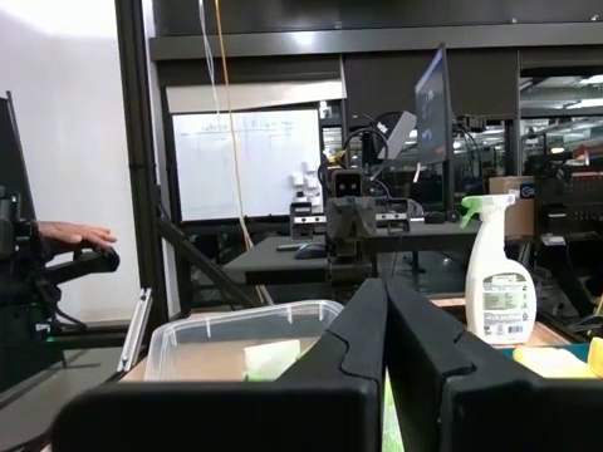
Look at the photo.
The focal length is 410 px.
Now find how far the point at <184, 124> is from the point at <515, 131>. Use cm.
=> Best guess: 280.3 centimeters.
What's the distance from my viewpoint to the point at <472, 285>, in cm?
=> Around 67.1 centimeters.
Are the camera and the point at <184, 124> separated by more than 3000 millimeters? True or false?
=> True
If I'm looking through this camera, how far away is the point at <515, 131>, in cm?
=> It's roughly 318.4 centimeters from the lens.
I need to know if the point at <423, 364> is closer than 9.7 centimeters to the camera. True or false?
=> True
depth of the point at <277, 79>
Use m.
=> 3.528 meters.
